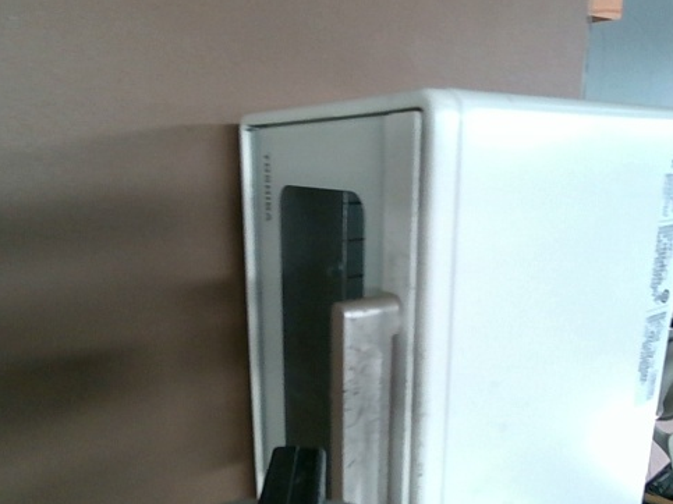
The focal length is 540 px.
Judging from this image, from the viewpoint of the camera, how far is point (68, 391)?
1.096ft

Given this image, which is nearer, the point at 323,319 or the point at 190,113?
the point at 323,319

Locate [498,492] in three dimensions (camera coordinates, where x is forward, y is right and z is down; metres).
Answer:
(0.252, 0.078, 0.116)

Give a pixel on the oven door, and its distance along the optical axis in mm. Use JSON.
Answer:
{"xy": [321, 341], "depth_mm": 325}

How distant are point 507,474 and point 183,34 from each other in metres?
0.32

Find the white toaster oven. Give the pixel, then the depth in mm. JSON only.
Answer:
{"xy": [528, 369], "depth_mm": 249}

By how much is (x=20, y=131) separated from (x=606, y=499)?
0.40 metres

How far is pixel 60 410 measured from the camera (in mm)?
333

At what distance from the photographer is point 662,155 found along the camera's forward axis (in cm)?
28.3

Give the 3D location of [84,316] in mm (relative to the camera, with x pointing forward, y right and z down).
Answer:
(334, -158, 41)

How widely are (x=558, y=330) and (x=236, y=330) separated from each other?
228mm

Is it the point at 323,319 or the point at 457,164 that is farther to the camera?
the point at 323,319

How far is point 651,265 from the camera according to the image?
0.967 feet

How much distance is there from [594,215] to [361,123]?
4.73 inches

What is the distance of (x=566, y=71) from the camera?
1.831ft

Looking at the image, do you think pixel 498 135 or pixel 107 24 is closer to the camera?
pixel 498 135

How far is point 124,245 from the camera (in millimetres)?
342

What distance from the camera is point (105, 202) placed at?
0.33 m

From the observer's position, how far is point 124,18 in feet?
1.07
